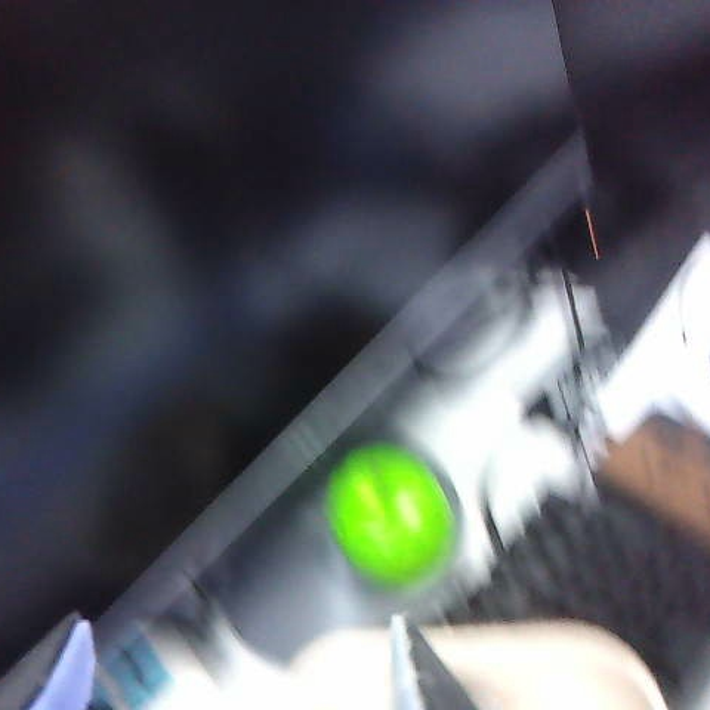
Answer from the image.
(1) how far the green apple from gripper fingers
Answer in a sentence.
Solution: It's 35.7 cm.
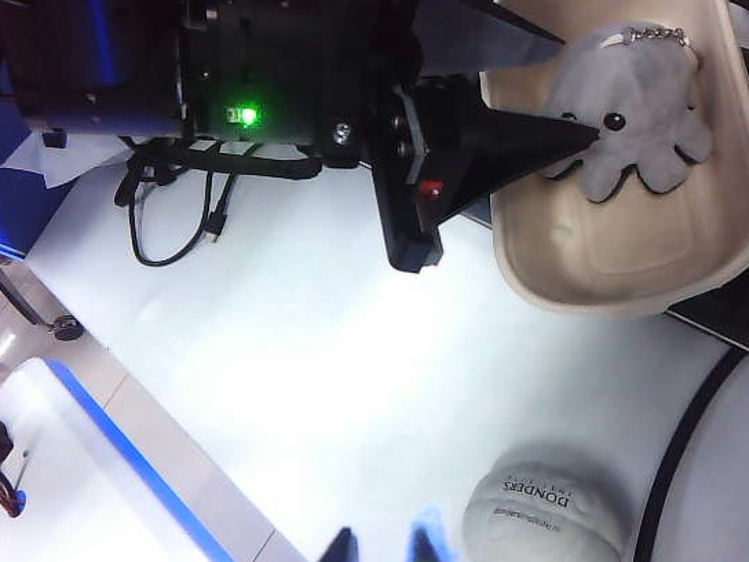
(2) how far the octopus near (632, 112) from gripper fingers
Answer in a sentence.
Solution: It's 22.9 cm.
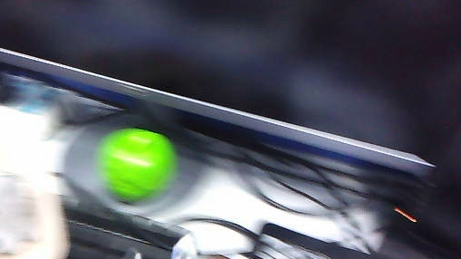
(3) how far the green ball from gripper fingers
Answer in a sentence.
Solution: It's 35.6 cm.
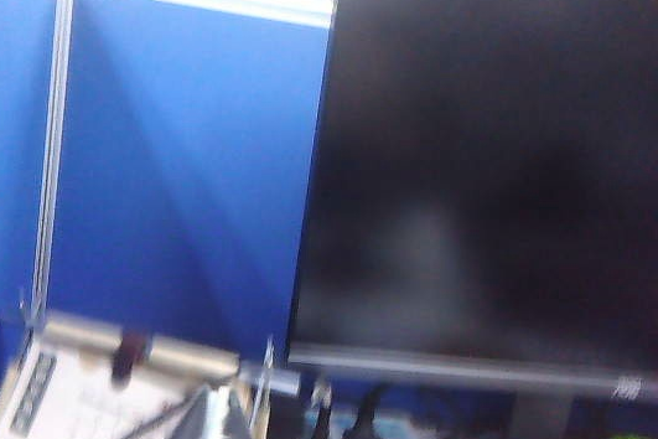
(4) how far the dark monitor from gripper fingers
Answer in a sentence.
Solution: It's 42.0 cm.
